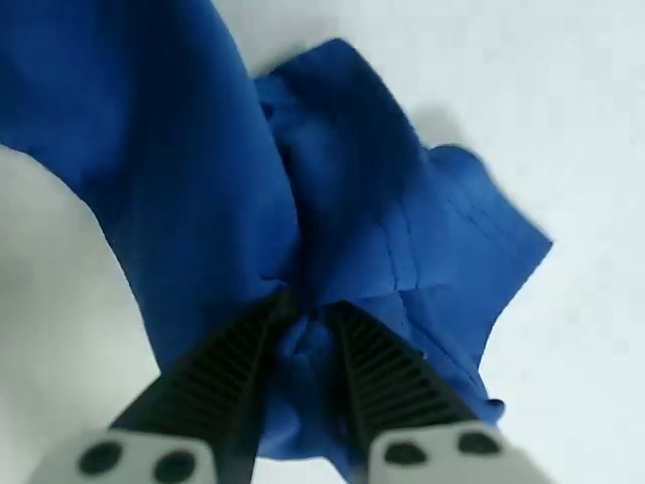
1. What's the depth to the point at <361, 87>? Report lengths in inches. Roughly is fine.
I'd say 7 in.
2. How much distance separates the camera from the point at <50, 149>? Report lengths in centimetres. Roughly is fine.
17 cm, roughly.
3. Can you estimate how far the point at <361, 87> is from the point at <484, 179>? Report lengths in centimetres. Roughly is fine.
The distance is about 7 cm.
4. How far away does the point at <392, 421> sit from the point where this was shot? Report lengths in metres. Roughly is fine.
Maybe 0.09 m.
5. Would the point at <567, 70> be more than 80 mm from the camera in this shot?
yes
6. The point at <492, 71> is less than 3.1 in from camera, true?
no
